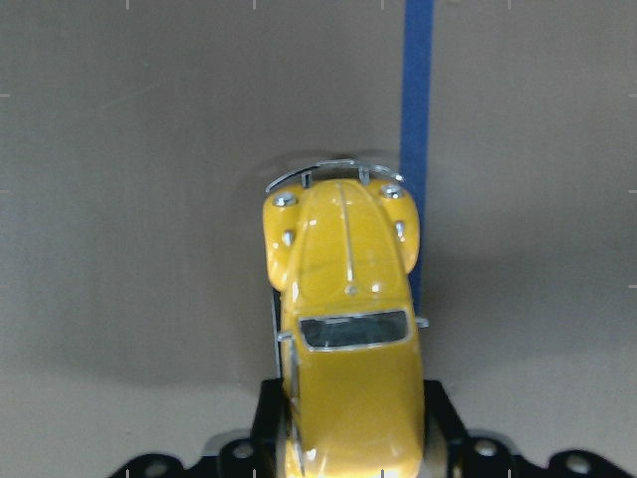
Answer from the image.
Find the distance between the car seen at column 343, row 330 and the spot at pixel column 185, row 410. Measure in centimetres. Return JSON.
{"value_cm": 7.9}
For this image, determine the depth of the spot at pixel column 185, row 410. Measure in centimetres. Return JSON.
{"value_cm": 16.9}
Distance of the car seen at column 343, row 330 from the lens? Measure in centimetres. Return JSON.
{"value_cm": 12.9}
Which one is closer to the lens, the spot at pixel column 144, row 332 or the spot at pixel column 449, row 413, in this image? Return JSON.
{"value": "spot at pixel column 449, row 413"}
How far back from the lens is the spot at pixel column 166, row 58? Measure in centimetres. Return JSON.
{"value_cm": 14.8}
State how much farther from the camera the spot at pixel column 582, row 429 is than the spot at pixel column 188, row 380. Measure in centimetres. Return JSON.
{"value_cm": 3.0}
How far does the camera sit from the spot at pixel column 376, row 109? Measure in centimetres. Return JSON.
{"value_cm": 16.1}
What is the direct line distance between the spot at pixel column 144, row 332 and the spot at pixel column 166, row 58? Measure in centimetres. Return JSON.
{"value_cm": 9.3}
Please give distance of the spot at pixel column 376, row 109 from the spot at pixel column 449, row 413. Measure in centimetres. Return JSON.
{"value_cm": 10.1}
